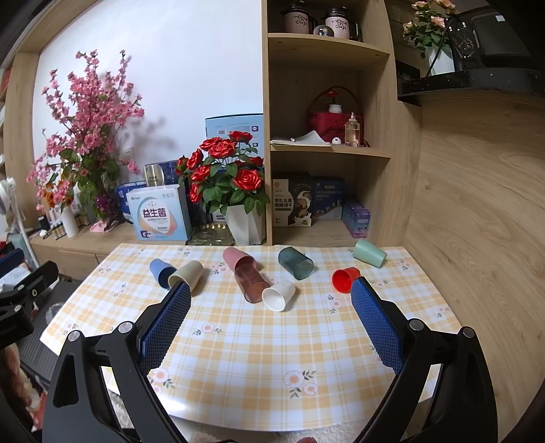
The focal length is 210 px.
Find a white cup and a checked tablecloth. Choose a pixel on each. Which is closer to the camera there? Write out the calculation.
White cup: at (279, 294), depth ≈ 48.1 cm
Checked tablecloth: at (258, 357), depth ≈ 36.8 cm
Compare the depths: 36.8 < 48.1
Answer: checked tablecloth
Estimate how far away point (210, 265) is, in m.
0.657
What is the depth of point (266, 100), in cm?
53.7
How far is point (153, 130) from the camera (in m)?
0.916
